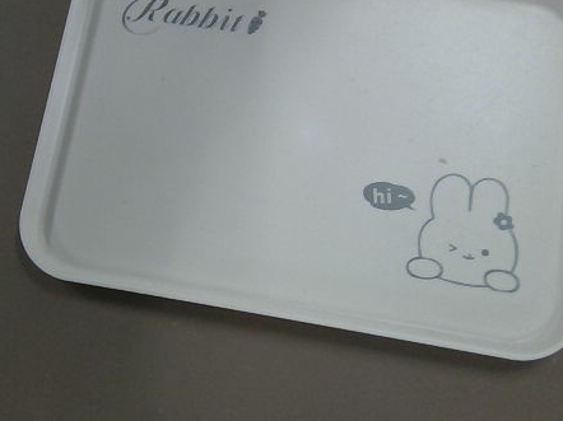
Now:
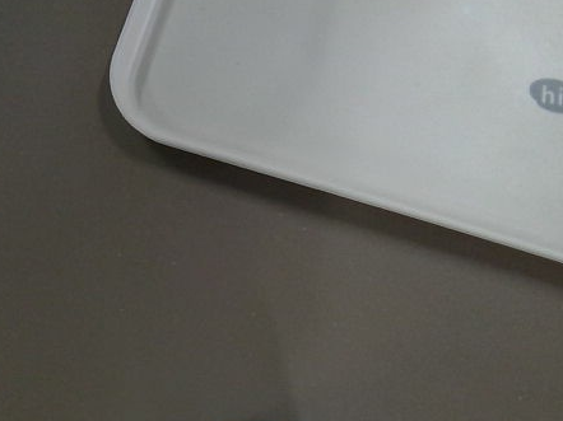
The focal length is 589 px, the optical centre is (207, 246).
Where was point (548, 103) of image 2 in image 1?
[379, 203]
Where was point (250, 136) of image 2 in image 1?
[141, 263]
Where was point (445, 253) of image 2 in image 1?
[309, 340]
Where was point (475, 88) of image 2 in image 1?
[319, 198]
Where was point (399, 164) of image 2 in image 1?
[264, 271]
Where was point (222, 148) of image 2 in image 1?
[119, 276]
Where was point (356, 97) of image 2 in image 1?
[223, 218]
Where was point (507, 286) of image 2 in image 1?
[362, 362]
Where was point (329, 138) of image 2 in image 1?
[205, 256]
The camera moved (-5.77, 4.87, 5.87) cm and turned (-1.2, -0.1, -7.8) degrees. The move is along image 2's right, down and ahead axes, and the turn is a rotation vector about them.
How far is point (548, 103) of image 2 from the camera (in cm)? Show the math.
In image 1: (379, 203)
Lens distortion: small
Corrected for the turn = (379, 203) rotated by (1.2, 0.1, 7.8) degrees = (385, 214)
Disparity in x = 385 - 548 = -163 px
Pixels from centre = 385 - 207 = 178 px
Depth = (focal length × move right - pixels from centre × move ahead) / disparity = (589 × (-5.77) - 178 × 5.87) / (-163) = (-3398.53 - 1044.86) / (-163) = -4443.39 / (-163) = 27.3 cm
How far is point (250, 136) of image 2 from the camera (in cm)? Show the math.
In image 1: (141, 263)
Lens distortion: small
Corrected for the turn = (141, 263) rotated by (1.2, 0.1, 7.8) degrees = (141, 242)
Disparity in x = 141 - 250 = -109 px
Pixels from centre = 141 - 207 = -66 px
Depth = (focal length × move right - pixels from centre × move ahead) / disparity = (589 × (-5.77) - (-66) × 5.87) / (-109) = (-3398.53 - (-387.42)) / (-109) = -3011.11 / (-109) = 27.6 cm
